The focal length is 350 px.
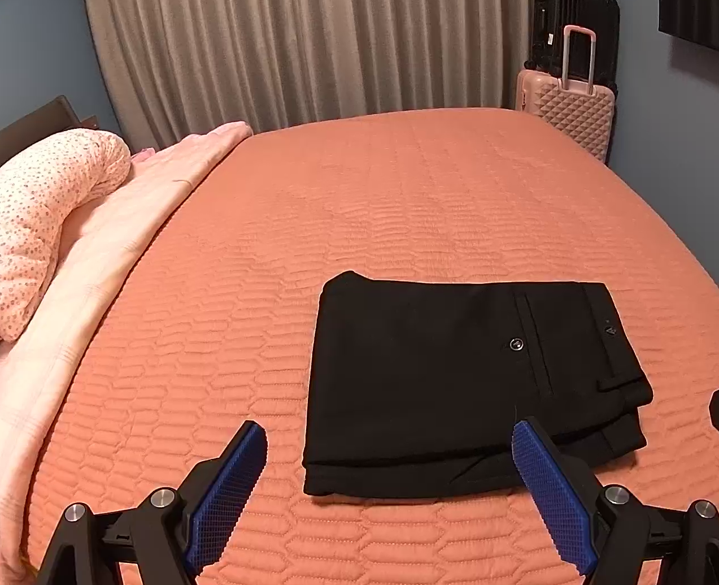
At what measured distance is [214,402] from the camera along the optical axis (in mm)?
341

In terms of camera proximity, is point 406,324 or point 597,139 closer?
point 406,324

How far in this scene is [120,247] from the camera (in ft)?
2.022

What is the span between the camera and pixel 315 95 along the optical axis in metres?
1.411

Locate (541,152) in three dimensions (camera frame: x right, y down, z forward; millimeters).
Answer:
(437, -359, 737)

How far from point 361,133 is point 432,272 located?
2.280ft

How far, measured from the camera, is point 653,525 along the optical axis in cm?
4.5

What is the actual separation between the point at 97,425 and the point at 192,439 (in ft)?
0.569

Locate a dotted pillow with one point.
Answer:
(22,234)

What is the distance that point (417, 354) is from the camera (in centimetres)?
34.3

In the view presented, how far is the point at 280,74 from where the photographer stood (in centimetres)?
139.4

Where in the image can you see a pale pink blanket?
(79, 302)

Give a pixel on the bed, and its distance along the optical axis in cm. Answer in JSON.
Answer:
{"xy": [418, 206], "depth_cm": 57.4}

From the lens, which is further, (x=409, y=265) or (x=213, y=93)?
(x=213, y=93)

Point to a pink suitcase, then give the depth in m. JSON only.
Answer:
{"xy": [570, 110], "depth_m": 1.076}

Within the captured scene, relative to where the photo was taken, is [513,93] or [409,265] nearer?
[409,265]

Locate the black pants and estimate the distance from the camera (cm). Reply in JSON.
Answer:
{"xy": [446, 387], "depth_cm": 30.9}

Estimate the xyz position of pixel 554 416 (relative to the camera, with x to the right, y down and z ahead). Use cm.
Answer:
(17.4, 10.8, 26.4)

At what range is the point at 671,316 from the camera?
32.0 cm

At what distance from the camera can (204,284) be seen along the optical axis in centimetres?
50.6

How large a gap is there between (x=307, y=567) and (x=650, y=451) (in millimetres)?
322

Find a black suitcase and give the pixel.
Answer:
(581, 10)

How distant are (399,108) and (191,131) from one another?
1.077 m
